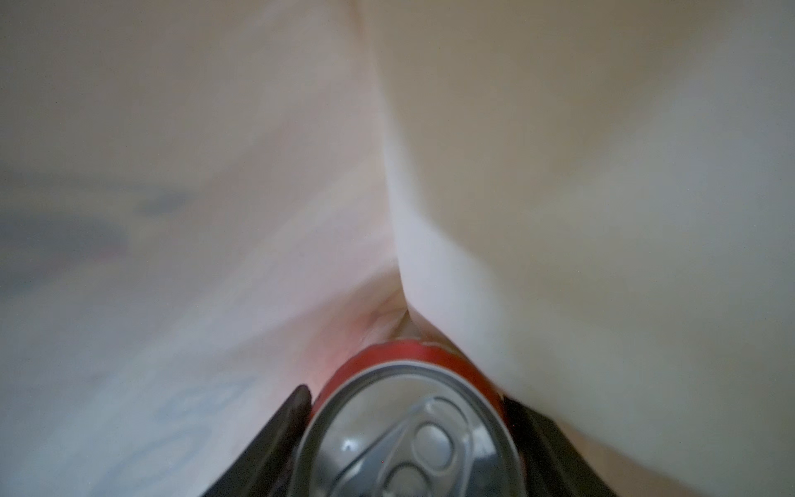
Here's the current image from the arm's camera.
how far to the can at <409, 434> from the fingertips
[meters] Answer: 0.027 m
